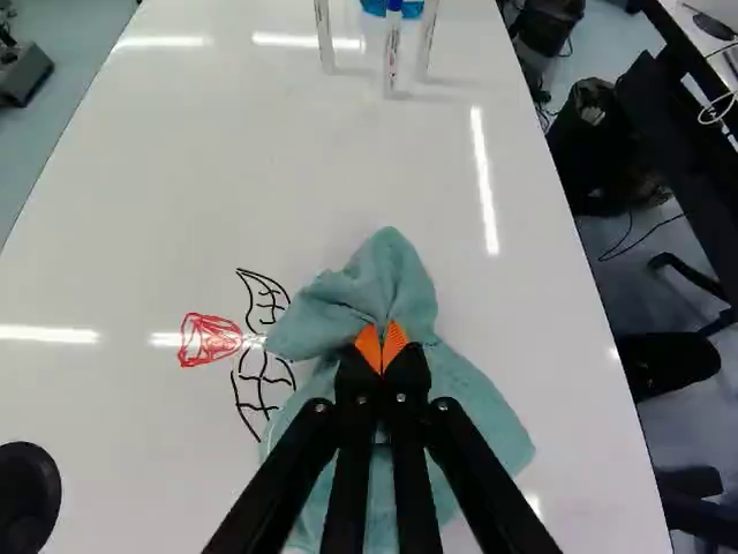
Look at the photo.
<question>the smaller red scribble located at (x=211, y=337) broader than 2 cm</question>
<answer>Yes</answer>
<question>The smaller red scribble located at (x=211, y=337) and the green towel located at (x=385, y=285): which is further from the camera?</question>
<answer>My answer is the smaller red scribble.</answer>
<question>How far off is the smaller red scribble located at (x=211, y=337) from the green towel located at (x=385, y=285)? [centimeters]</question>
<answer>Close to 16.3 cm.</answer>
